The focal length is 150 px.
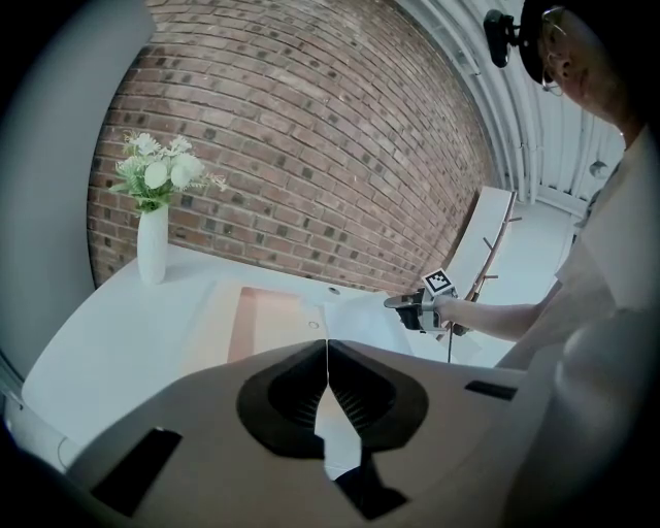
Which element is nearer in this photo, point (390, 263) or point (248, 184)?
point (248, 184)

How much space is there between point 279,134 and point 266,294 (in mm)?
532

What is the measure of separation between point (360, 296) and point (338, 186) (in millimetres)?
537

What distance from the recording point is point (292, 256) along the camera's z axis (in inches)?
25.77

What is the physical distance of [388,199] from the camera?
2.339 feet

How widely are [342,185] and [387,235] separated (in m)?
0.376

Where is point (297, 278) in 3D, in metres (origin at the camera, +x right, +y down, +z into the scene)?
(-0.126, 0.068, 0.662)

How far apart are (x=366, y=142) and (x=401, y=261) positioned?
711 millimetres

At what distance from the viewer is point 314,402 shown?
0.276ft

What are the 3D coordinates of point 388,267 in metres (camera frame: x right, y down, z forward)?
(0.379, 0.027, 0.921)

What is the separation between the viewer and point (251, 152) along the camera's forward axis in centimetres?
43.1

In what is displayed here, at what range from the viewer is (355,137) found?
1.735 feet

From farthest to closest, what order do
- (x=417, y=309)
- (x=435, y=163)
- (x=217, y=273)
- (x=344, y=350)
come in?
(x=435, y=163)
(x=217, y=273)
(x=417, y=309)
(x=344, y=350)

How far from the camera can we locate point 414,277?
109.2cm

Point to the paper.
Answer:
[361, 312]

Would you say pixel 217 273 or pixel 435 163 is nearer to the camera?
pixel 217 273

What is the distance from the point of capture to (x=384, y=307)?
17.57 inches

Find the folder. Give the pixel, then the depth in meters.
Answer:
(263, 309), 0.396 meters

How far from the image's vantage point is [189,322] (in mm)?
253
